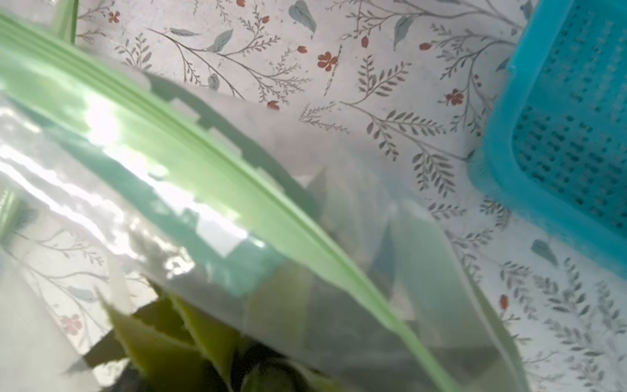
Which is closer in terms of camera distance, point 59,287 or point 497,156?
point 497,156

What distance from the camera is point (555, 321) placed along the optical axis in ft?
1.111

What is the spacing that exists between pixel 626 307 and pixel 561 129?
12.9cm

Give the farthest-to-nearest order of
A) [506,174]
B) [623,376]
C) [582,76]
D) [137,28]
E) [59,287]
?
[582,76] → [623,376] → [137,28] → [59,287] → [506,174]

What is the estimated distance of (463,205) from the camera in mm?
340

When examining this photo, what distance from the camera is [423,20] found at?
0.355 meters

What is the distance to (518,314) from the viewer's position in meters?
0.335

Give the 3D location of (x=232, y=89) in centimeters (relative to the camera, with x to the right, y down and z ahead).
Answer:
(-7.1, -8.7, 32.4)

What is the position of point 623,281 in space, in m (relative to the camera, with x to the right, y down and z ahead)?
(0.223, 0.056, 0.349)

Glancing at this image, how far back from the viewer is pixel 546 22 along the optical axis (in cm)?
24.8

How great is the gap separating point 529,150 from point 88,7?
0.397 meters

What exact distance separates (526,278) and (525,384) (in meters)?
0.070

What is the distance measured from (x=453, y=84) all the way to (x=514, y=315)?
0.173 m

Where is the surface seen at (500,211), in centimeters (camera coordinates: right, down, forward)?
(14.1, 0.9, 34.2)

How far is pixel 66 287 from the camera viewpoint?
0.927ft

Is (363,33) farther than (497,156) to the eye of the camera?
Yes

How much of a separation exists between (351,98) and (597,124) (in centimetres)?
19.5

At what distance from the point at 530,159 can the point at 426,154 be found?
0.079 m

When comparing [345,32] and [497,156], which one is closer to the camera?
[497,156]

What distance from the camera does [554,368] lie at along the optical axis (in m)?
0.334

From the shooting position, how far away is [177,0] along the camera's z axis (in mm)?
325

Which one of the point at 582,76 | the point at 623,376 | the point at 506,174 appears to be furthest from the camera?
the point at 582,76

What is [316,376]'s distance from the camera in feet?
0.290
